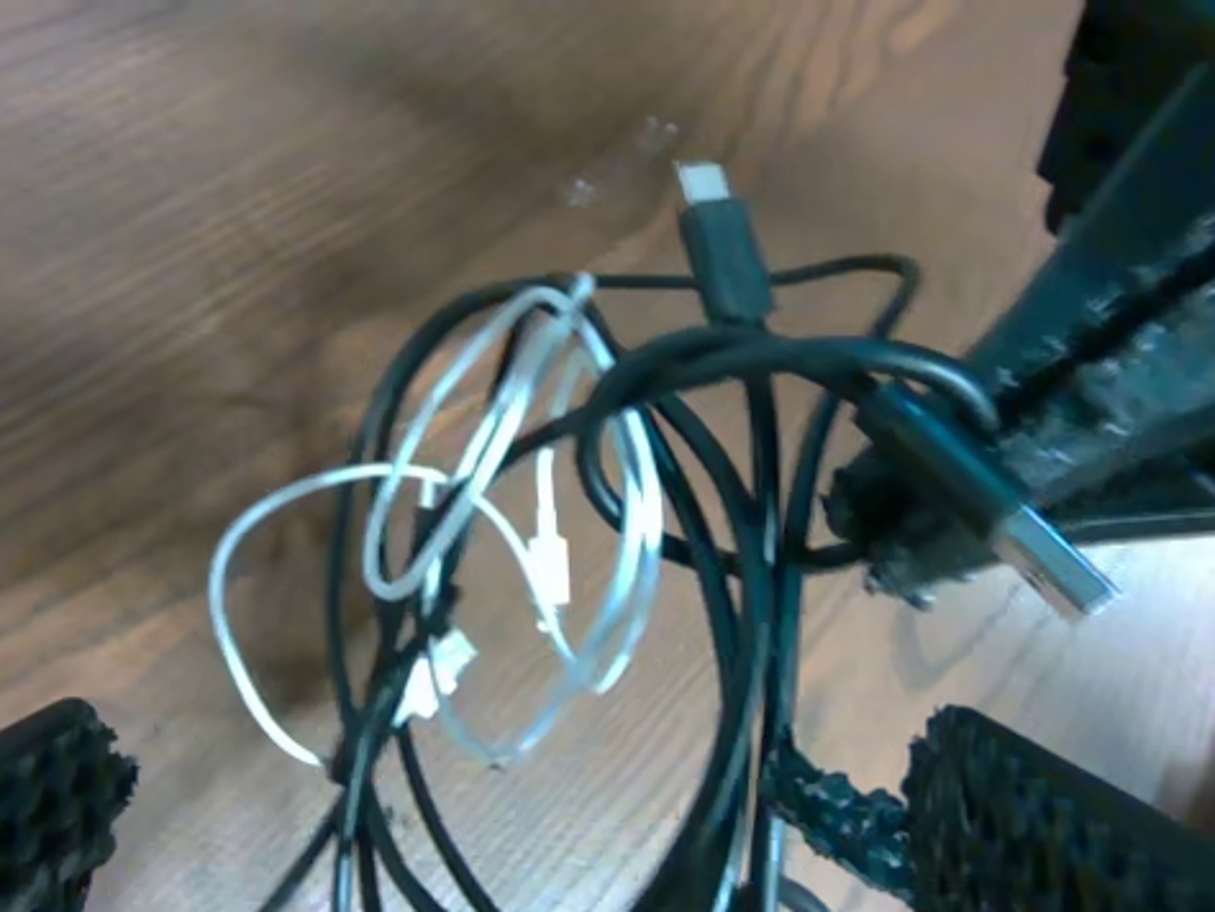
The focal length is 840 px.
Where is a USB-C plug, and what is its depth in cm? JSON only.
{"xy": [724, 236], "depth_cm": 13.4}
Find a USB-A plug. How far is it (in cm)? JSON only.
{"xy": [1029, 544], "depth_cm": 9.8}
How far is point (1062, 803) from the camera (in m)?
0.072
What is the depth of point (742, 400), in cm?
36.9
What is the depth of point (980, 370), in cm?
11.3
